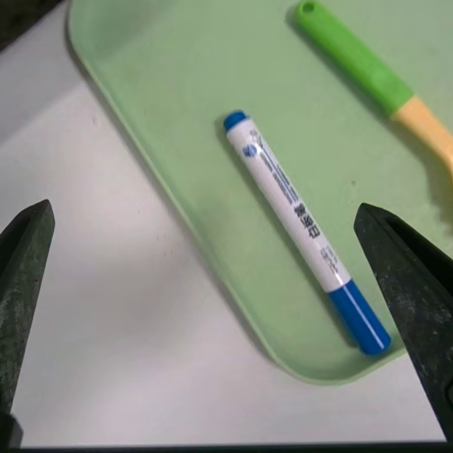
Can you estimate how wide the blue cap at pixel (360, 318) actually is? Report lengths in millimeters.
16

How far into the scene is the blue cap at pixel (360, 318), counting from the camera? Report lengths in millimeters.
205

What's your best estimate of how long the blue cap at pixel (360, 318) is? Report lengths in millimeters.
38

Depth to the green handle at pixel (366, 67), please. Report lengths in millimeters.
207

